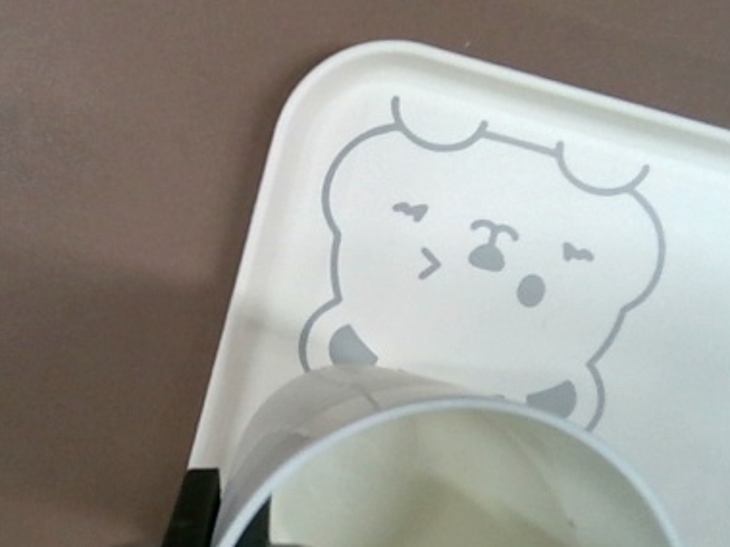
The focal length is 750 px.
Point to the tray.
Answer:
(729, 234)

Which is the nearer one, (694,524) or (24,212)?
(24,212)

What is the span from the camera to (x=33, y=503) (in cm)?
21.8

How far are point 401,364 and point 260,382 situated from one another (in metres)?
0.04

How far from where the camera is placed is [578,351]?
234mm

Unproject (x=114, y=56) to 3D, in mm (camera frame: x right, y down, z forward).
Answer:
(-73, -63, 209)

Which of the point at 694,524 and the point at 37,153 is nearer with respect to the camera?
the point at 37,153

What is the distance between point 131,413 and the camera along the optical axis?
219 millimetres

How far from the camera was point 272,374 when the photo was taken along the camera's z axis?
221mm

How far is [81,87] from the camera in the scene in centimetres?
20.8

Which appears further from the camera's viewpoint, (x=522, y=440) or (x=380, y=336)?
(x=380, y=336)

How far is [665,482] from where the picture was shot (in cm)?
24.3

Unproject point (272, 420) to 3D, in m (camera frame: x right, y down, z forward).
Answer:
(-0.025, 0.039, 0.197)

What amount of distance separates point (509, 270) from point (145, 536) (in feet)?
0.45

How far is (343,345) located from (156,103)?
0.296ft

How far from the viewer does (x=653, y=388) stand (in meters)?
0.24

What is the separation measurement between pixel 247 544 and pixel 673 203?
0.17 meters

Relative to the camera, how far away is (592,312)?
233 mm
